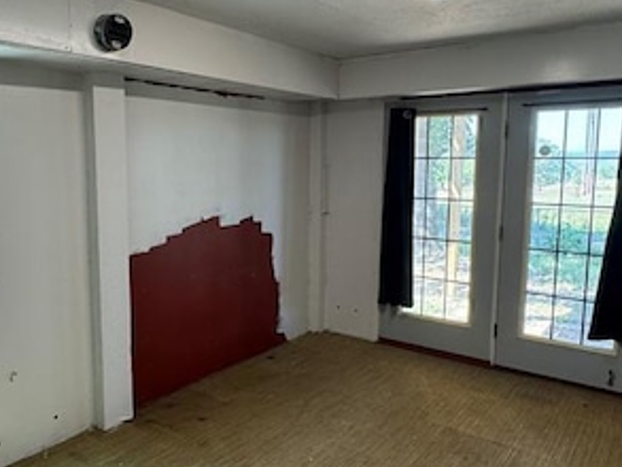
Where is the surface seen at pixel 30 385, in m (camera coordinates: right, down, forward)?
(-1.63, 0.87, 2.87)

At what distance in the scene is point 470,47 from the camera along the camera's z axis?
13.2ft

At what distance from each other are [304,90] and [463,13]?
1.33m

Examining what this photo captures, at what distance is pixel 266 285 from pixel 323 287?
2.74ft

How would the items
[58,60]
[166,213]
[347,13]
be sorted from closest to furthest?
[58,60]
[347,13]
[166,213]

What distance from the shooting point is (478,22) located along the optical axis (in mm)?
3425

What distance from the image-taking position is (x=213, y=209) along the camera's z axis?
406 cm

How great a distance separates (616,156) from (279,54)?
2428mm

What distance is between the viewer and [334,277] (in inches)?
207

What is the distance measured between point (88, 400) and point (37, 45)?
2.16 metres

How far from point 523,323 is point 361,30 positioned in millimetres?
2562

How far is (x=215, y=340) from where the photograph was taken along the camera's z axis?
418cm

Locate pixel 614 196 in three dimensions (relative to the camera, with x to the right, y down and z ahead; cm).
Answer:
(201, -26, 394)

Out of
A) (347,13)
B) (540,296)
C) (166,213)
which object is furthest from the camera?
(540,296)

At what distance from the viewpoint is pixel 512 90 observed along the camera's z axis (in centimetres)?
419

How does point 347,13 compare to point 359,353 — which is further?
point 359,353

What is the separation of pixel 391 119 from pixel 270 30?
1637 mm

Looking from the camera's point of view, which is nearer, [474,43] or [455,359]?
[474,43]

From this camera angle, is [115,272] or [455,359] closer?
[115,272]

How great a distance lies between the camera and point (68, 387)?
10.1ft

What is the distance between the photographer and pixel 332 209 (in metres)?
5.18

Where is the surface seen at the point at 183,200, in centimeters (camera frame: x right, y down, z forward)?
(-96, -24, 379)

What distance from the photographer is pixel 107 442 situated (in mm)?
3099
